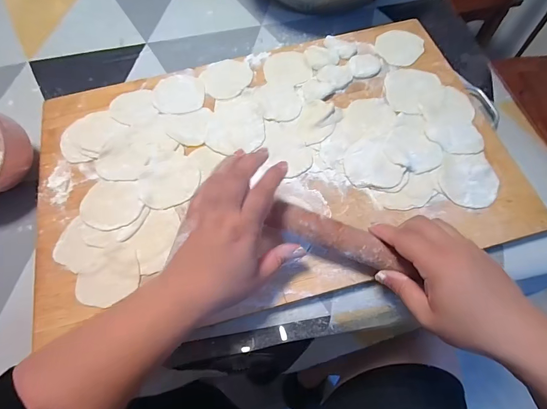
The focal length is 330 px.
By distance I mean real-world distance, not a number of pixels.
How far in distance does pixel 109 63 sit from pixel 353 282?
0.483m

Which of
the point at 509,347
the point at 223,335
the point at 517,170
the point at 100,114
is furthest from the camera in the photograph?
the point at 100,114

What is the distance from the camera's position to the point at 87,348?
0.240 metres

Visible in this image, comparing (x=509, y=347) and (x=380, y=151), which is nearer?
(x=509, y=347)

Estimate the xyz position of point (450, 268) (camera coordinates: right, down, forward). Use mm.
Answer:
(134, 48, 255)

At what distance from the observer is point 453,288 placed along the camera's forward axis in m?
0.254

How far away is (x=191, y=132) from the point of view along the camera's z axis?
1.385 ft

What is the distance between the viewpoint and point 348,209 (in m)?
0.375

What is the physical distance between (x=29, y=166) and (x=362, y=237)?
1.311 ft

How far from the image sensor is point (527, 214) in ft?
1.200

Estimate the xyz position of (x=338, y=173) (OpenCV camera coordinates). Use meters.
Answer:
(0.076, -0.037, 0.390)

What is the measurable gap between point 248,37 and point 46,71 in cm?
31.6

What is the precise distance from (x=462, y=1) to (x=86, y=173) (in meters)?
1.140

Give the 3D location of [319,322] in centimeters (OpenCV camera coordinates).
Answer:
(4.7, 12.1, 34.6)

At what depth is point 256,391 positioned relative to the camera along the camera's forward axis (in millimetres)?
964

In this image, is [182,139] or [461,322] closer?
[461,322]

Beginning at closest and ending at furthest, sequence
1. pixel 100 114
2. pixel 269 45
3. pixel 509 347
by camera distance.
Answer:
pixel 509 347 < pixel 100 114 < pixel 269 45

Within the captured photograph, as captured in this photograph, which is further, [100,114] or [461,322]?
[100,114]

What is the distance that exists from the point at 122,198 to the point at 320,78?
0.973 feet

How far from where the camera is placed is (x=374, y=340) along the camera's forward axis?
454 millimetres

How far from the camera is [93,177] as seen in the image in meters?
0.403

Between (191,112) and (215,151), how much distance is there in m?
0.074

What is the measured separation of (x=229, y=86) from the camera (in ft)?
1.494
